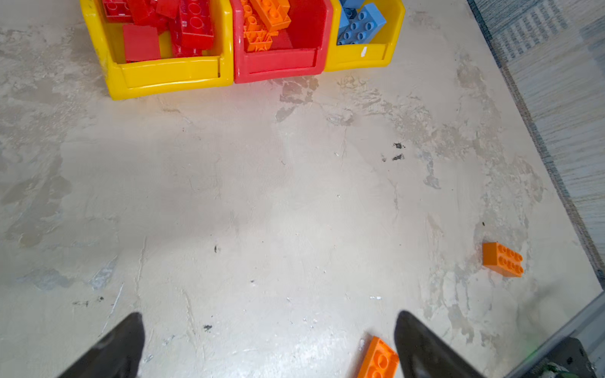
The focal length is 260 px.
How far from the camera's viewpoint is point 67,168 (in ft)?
0.667

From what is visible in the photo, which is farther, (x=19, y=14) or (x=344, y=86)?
(x=344, y=86)

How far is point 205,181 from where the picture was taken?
0.256 m

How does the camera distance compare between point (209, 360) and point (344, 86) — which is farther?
point (344, 86)

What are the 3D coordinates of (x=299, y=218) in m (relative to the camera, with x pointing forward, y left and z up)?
(0.294, 0.006, -0.030)

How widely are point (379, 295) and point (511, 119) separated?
45.6 centimetres

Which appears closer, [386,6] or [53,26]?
[53,26]

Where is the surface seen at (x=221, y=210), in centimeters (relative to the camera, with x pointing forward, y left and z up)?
(25.7, 8.5, -2.0)

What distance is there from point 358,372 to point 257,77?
314mm

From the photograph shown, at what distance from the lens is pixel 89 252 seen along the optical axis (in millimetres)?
199

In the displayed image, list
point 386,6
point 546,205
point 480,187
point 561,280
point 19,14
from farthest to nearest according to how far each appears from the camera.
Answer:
point 546,205
point 561,280
point 480,187
point 386,6
point 19,14

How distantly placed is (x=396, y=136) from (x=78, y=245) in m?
0.398

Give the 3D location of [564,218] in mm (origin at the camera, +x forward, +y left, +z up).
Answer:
(534, -472, -49)

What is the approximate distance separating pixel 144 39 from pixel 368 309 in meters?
0.356

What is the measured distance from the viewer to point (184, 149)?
9.95 inches

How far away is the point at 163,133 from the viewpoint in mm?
247

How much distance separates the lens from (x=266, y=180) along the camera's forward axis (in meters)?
0.286

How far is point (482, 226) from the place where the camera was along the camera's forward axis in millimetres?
428

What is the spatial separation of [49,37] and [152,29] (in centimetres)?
10.3

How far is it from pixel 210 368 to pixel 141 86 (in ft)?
0.809

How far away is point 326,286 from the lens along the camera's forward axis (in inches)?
11.39

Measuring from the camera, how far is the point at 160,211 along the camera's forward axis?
0.230 meters

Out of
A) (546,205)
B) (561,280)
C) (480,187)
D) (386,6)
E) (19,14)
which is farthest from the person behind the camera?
(546,205)
